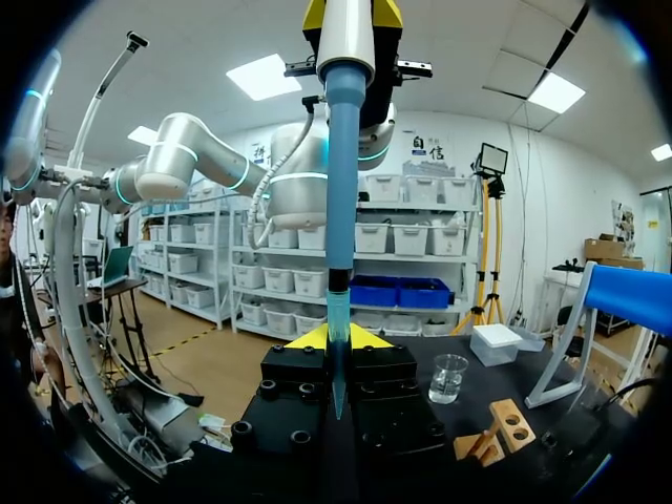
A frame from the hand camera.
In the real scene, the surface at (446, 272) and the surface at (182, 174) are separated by 8ft, point to point.
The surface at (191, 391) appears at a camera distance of 3ft.
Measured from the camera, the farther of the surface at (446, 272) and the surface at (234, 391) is the surface at (446, 272).
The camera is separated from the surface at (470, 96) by 5ft.
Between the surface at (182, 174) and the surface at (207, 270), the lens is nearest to the surface at (182, 174).
